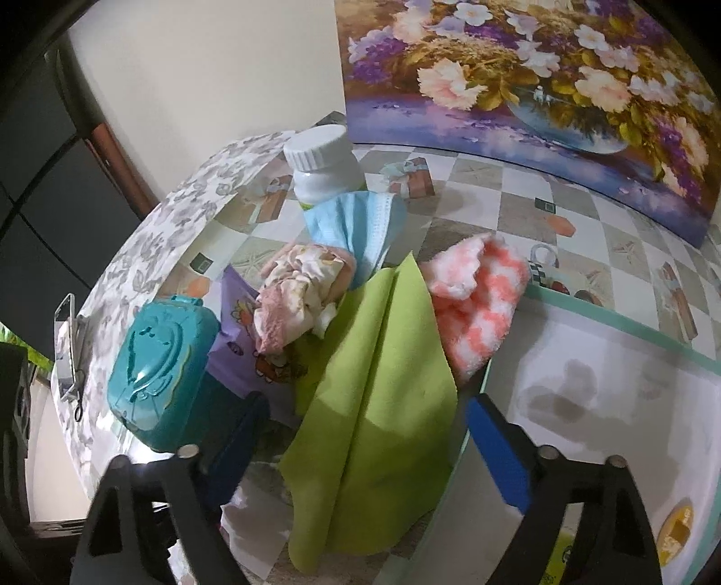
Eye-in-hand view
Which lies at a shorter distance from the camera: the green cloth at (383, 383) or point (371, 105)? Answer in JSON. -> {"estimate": "green cloth at (383, 383)"}
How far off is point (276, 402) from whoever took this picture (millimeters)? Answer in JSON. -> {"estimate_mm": 128}
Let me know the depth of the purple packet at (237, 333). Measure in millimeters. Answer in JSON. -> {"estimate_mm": 120}
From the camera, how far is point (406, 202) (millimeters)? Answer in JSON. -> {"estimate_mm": 265}
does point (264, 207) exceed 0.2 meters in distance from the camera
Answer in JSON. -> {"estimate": true}
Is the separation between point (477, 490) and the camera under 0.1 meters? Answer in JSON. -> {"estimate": false}
